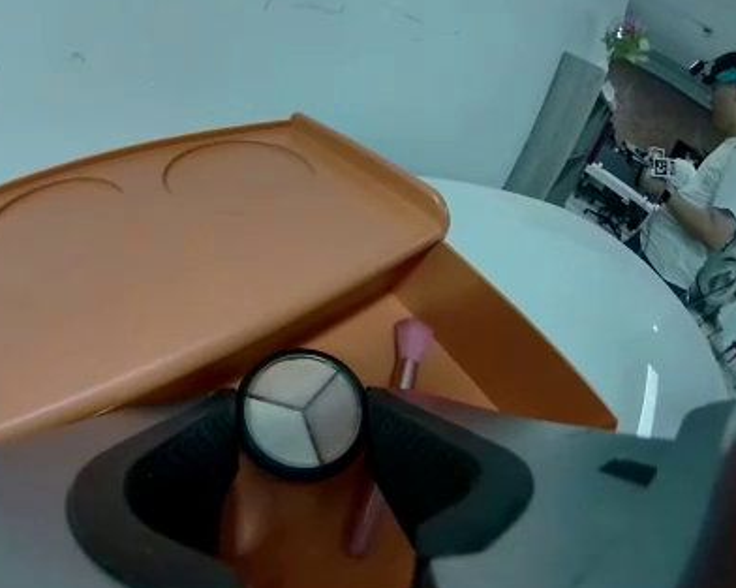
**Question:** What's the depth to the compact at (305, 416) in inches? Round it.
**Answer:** 4

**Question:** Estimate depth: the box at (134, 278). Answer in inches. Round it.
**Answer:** 3

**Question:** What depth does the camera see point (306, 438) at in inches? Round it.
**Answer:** 3

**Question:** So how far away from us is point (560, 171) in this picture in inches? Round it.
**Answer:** 30

